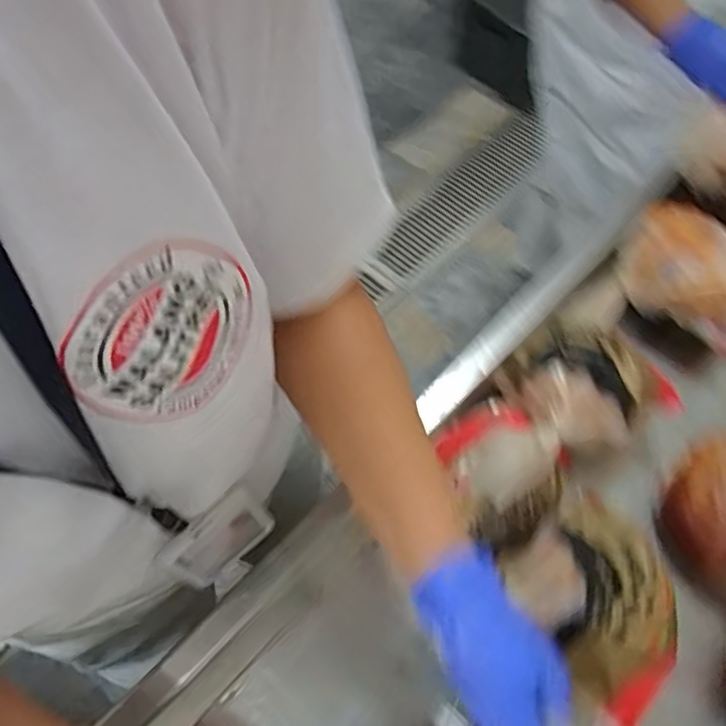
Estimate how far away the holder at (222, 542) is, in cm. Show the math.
Edges: (174, 577), (260, 501)
Physical size: about 7.6 cm
Apparent size = sqrt((260 - 174)^2 + (577 - 501)^2) = 115 px
Focal length: about 600 px
Distance = focal length * physical size / apparent size = 600 * 7.6 / 115 = 39.7 cm
